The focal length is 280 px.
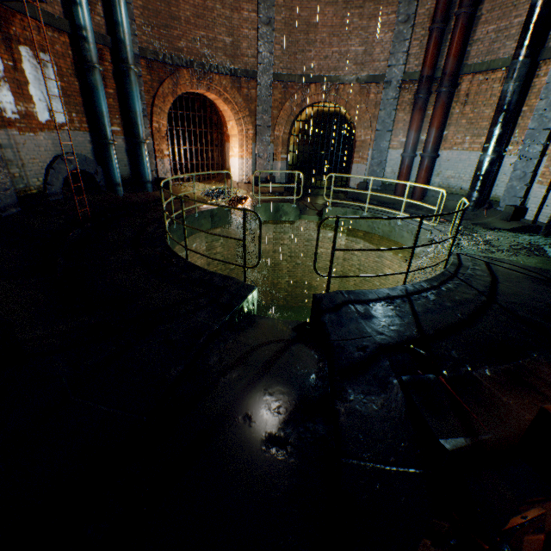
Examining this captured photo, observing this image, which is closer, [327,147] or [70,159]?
[70,159]

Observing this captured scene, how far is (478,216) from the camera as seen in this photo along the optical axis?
31.1 ft

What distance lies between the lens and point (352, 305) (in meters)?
4.14

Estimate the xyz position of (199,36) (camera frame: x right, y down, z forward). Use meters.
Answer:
(-2.94, -9.23, 10.65)

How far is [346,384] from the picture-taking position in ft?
9.32

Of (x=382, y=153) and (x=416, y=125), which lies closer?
(x=416, y=125)

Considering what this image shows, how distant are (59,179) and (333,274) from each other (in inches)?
400

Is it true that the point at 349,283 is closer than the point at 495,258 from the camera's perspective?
No

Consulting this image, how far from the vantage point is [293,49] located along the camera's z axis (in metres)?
11.8

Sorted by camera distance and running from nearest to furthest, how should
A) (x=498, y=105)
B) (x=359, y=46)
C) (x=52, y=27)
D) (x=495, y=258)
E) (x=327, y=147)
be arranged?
(x=495, y=258)
(x=52, y=27)
(x=498, y=105)
(x=359, y=46)
(x=327, y=147)

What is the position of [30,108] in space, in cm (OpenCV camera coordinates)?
(-619, -421, 696)

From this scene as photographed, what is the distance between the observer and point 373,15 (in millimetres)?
10898

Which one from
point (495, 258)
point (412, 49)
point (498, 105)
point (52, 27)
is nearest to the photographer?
point (495, 258)

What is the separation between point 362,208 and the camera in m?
10.9

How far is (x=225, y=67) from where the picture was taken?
11.4 m

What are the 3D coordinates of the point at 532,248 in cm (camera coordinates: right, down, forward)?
(725, -77, 778)

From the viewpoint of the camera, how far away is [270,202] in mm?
11133

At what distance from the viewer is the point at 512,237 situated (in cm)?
817

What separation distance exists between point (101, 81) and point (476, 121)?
40.9 feet

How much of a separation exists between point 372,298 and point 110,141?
9347 mm

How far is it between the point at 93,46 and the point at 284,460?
11.1m

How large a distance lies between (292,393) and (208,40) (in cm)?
1346

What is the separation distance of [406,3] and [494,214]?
8.47 metres
